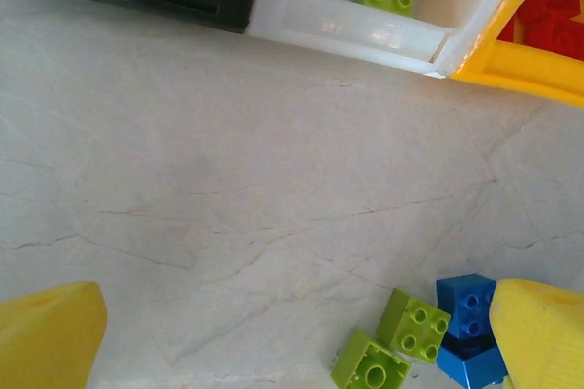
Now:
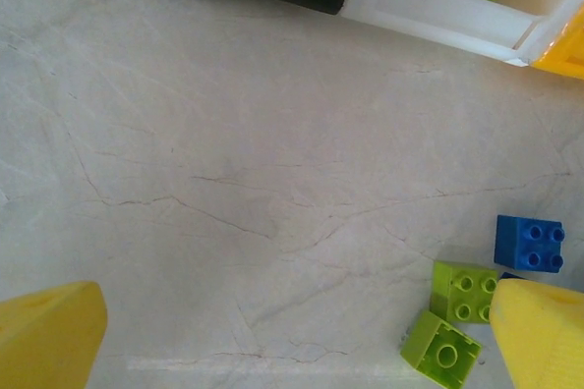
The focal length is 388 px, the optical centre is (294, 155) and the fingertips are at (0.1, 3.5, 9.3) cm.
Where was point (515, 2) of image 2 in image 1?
[428, 15]
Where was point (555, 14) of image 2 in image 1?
[466, 27]
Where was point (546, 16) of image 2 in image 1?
[457, 29]
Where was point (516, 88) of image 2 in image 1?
[440, 98]
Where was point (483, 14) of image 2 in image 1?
[394, 28]
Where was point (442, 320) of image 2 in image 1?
[371, 342]
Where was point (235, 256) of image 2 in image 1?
[151, 292]
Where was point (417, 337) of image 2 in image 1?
[347, 358]
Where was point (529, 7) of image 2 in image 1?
[441, 20]
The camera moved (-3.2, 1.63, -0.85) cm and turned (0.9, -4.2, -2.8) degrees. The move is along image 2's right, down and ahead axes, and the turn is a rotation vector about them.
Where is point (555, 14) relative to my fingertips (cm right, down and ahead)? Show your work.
In image 1: (466, 27)
Lens distortion: small
With the camera's turn undone = (466, 27) rotated by (-0.9, 4.2, 2.8) degrees = (506, 39)
Shift in x = 506 − 555 = -49 px
Pixels from centre = 506 − 294 = 212 px
Depth = (focal length × move right − pixels from centre × move ahead) ÷ shift = (388 × (-3.2) − 212 × (-0.85)) ÷ (-49) = (-1241.6 − (-180.2)) ÷ (-49) = -1061.4 ÷ (-49) = 21.7 cm
Right of the camera ≈ 14.9 cm
Down from the camera ≈ -8.0 cm
Offset = (right, down, depth) − fingertips = (14.9, -8.0, 21.7) − (0.1, 3.5, 9.3) = (14.8, -11.5, 12.4) cm
Between the fingers? no
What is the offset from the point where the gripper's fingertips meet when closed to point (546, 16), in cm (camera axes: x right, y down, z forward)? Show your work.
In image 1: (457, 29)
Lens distortion: small
With the camera's turn undone = (457, 29) rotated by (-0.9, 4.2, 2.8) degrees = (497, 40)
Shift in x = 497 − 546 = -49 px
Pixels from centre = 497 − 294 = 203 px
Depth = (focal length × move right − pixels from centre × move ahead) ÷ shift = (388 × (-3.2) − 203 × (-0.85)) ÷ (-49) = (-1241.6 − (-172.55)) ÷ (-49) = -1069.05 ÷ (-49) = 21.8 cm
Right of the camera ≈ 14.4 cm
Down from the camera ≈ -8.0 cm
Offset = (right, down, depth) − fingertips = (14.4, -8.0, 21.8) − (0.1, 3.5, 9.3) = (14.3, -11.5, 12.5) cm
Between the fingers? no
